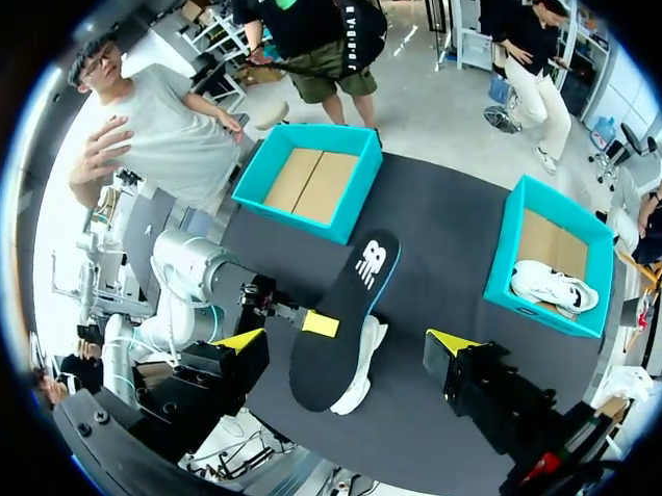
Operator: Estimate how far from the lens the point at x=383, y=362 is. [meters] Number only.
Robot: 0.489
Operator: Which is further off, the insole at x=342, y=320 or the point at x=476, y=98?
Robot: point at x=476, y=98
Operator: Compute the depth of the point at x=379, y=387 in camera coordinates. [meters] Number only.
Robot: 0.473
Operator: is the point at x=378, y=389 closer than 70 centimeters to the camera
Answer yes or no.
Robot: Yes.
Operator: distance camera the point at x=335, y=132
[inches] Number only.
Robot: 23.0
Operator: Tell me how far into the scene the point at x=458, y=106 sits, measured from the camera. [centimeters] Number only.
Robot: 144.2
